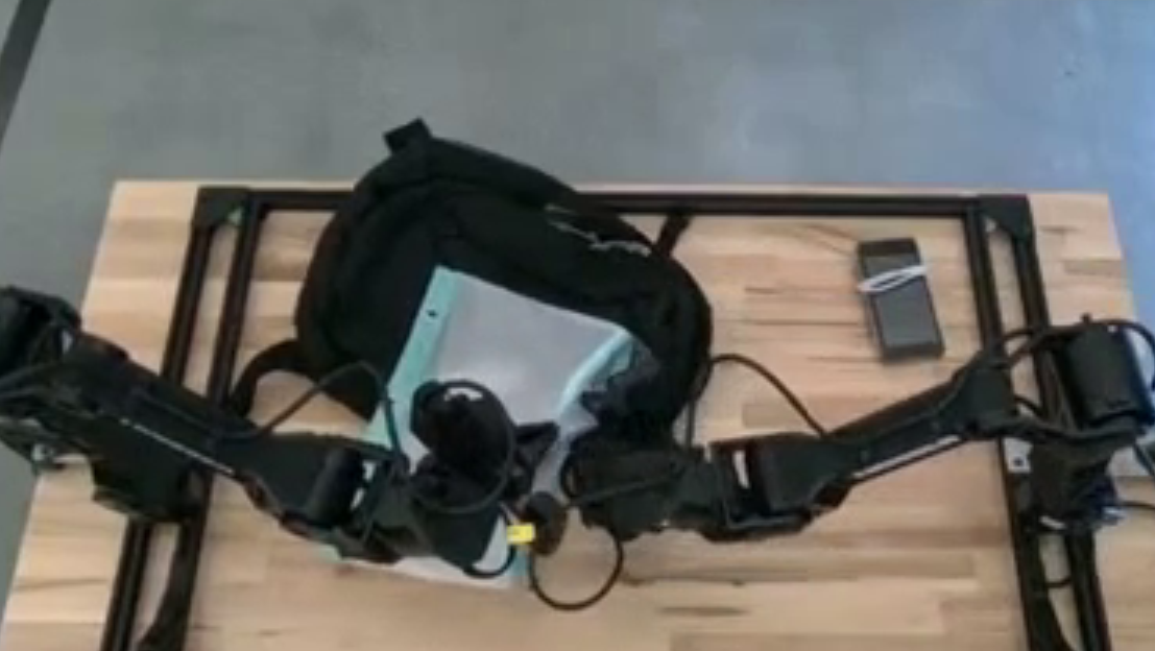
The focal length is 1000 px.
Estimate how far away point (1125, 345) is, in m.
0.70
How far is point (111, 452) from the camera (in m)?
0.85
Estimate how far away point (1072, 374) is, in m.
0.70
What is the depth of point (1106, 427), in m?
0.69
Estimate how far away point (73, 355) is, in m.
0.67
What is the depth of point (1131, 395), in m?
0.68
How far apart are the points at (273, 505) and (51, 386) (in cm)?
16.9
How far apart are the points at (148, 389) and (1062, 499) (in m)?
0.77
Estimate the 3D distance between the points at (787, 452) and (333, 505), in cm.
35.6
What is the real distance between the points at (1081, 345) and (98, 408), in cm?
68.0
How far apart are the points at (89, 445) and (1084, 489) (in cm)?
85.8
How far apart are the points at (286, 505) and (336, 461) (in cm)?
4.9
